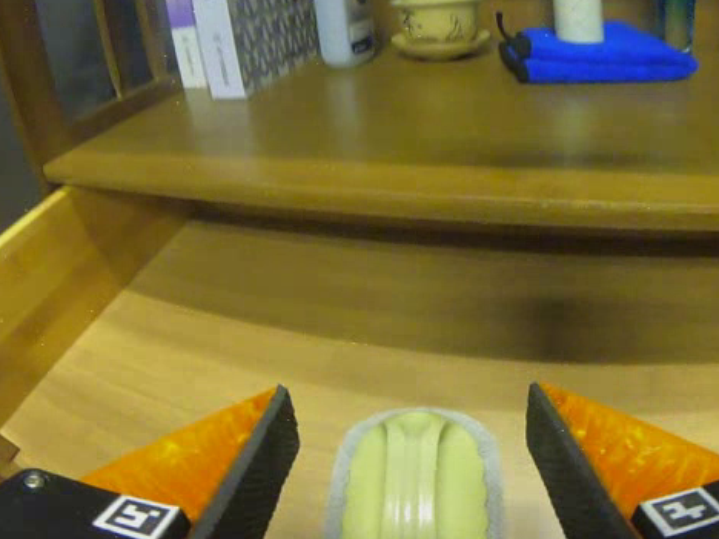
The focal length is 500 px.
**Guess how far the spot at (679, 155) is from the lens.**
20.0 centimeters

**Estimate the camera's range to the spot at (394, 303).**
31.3 centimeters

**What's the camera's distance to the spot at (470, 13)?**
34.7 centimeters

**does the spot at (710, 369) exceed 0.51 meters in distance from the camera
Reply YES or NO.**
NO

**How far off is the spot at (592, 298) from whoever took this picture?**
28.8 centimeters

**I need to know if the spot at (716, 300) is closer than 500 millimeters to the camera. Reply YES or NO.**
YES

